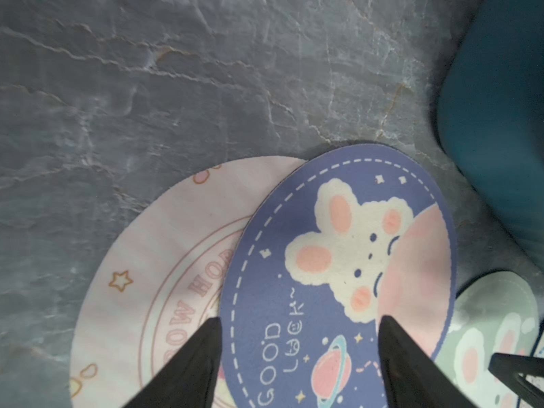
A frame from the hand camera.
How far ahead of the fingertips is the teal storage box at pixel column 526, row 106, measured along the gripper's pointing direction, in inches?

Approximately 2.0 in.

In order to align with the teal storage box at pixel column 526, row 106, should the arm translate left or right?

That's right.

